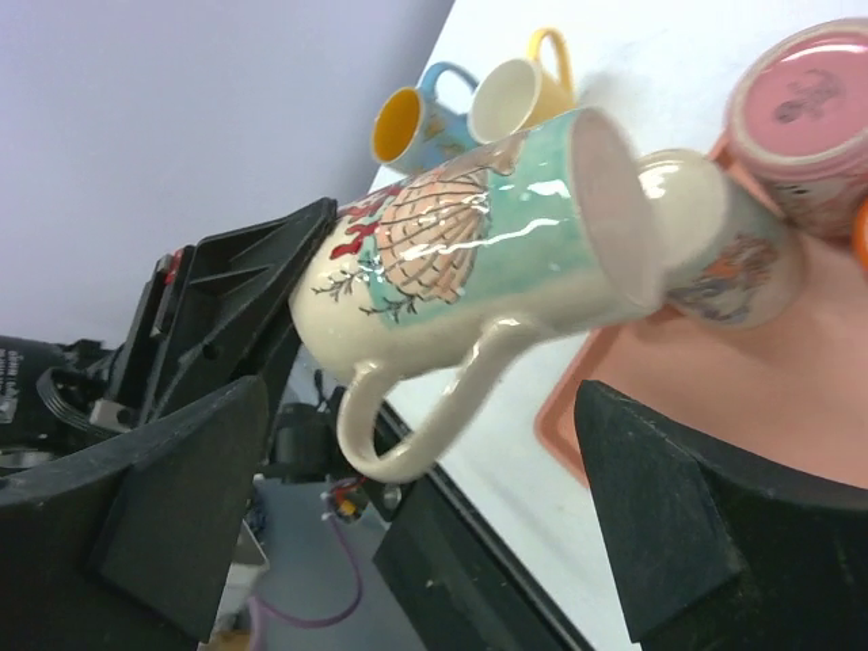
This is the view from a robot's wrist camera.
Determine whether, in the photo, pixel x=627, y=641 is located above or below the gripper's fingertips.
below
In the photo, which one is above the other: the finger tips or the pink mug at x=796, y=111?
the pink mug at x=796, y=111
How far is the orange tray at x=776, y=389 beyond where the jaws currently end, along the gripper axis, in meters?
0.118 m
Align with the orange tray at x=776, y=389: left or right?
right
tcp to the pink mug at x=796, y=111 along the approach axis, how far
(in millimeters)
181 mm
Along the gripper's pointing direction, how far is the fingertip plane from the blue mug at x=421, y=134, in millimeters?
414 mm
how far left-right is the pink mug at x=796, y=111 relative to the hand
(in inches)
right 7.7 in
